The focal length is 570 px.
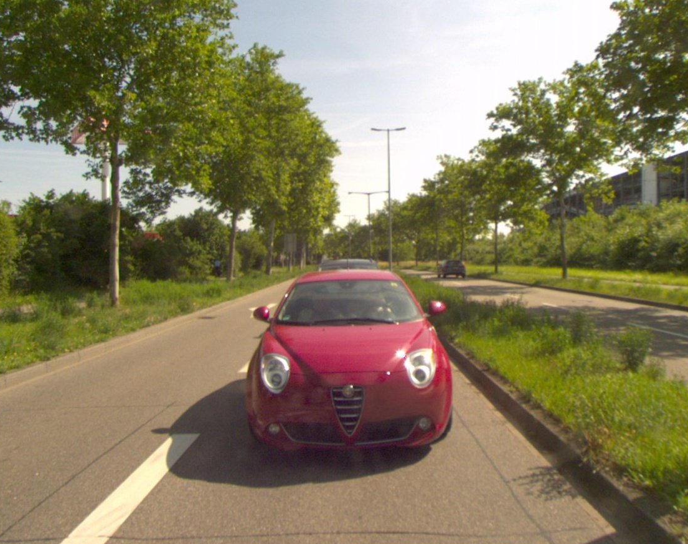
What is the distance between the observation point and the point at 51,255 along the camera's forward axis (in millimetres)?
25560

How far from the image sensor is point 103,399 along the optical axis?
7279 millimetres

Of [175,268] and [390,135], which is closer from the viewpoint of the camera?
[390,135]

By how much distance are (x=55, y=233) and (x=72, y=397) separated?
19114mm

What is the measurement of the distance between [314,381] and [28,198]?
94.0 ft

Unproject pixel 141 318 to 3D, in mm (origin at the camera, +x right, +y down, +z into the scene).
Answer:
(-4915, 1136, 13893)

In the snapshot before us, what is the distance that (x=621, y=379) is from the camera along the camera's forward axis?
6591 mm

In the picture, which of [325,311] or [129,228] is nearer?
[325,311]

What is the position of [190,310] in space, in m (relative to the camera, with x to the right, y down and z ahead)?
(-4.29, 1.06, 15.97)

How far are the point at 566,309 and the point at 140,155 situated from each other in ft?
44.9

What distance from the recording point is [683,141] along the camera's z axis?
18.9m

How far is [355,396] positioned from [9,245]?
64.2 feet

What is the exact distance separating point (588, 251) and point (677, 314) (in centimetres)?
3988

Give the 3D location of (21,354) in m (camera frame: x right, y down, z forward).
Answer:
(-5.33, 1.36, 9.50)

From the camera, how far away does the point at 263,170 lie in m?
26.6

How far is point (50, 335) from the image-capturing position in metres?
10.6

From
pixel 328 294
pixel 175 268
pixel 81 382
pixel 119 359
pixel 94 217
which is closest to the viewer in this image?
pixel 328 294

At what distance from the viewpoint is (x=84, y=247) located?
29.2m

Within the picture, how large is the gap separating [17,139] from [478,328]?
1348 centimetres

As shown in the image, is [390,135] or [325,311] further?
[390,135]

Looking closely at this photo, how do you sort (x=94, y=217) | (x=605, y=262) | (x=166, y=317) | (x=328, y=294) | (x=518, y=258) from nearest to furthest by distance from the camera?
(x=328, y=294) < (x=166, y=317) < (x=94, y=217) < (x=605, y=262) < (x=518, y=258)

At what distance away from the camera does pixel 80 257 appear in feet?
93.7

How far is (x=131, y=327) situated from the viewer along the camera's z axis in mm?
13061
